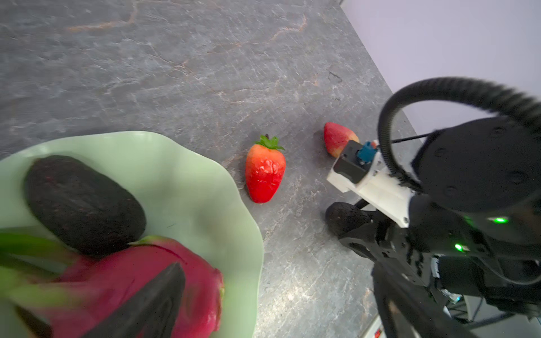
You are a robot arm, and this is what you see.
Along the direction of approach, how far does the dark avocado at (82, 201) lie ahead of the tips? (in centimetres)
5.7cm

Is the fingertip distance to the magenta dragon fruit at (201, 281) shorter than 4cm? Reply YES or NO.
NO

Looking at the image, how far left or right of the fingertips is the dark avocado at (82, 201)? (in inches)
Left: 5.6in

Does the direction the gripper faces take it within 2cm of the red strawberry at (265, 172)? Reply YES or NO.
NO

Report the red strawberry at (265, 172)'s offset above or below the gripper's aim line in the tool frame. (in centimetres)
Down: 3.0cm

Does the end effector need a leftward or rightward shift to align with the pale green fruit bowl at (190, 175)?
Left

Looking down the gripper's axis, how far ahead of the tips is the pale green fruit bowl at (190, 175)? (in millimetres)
114mm

